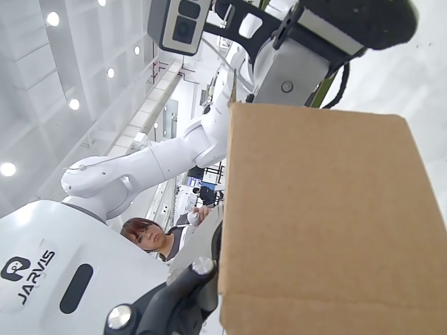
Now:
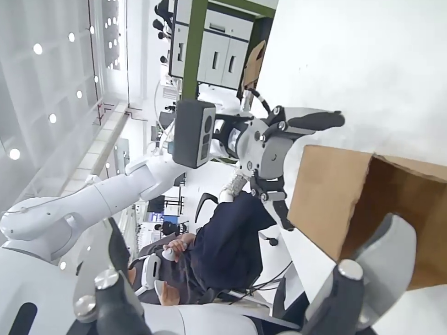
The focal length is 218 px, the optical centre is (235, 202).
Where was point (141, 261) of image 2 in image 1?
[180, 228]
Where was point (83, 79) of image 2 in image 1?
[141, 35]
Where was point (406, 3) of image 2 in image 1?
out of view
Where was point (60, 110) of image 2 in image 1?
[118, 65]
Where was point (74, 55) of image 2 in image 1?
[136, 8]
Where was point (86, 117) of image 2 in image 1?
[141, 75]
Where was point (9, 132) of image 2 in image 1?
[71, 82]
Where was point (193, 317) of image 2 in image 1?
hidden
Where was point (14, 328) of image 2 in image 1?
[70, 288]
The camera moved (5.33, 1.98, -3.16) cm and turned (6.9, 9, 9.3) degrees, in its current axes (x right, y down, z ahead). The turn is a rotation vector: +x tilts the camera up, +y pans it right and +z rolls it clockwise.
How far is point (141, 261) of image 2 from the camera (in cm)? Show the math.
In image 1: (180, 228)
Lens distortion: small
Corrected for the turn = (180, 228) rotated by (-6.9, -9, -9.3) degrees = (148, 269)
Disparity in y = 269 - 261 = 8 px, too small to triangulate
Depth by eye ~ 105.5 cm
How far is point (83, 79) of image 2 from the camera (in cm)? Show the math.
In image 1: (141, 35)
Lens distortion: too large to triangulate
Depth by eye ~ 567.2 cm
